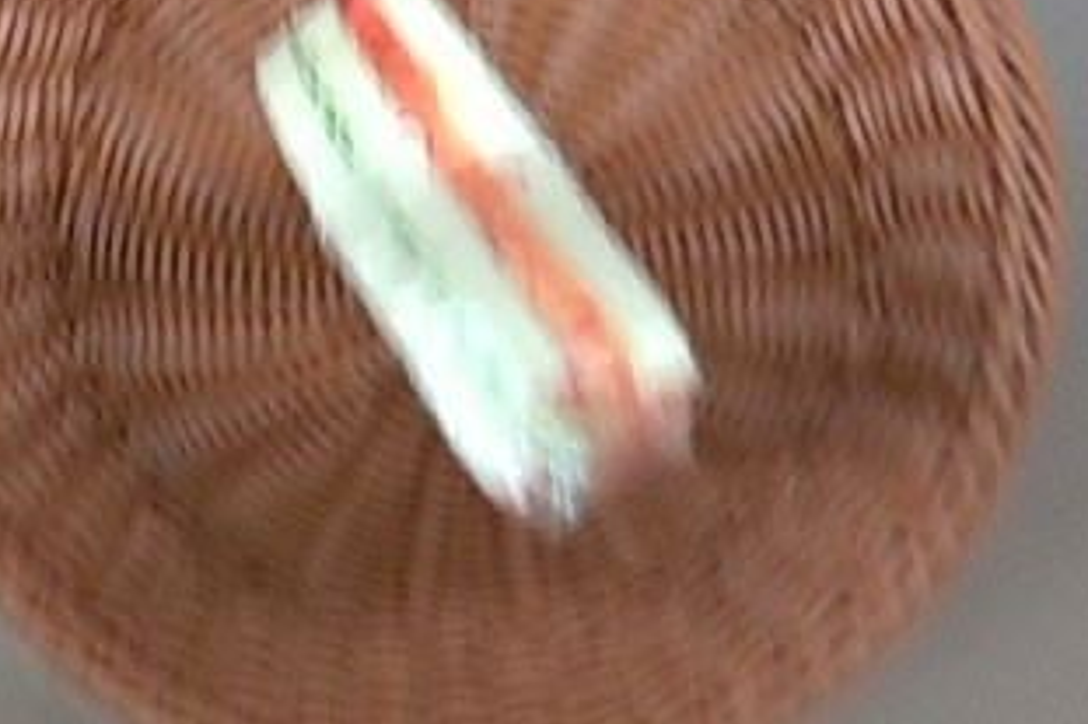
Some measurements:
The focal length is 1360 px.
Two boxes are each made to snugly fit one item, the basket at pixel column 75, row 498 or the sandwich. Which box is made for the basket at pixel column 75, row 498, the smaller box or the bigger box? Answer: the bigger box
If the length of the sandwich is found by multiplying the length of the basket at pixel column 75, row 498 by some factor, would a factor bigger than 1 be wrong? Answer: yes
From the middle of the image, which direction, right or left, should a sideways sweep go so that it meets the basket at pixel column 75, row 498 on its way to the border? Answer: left
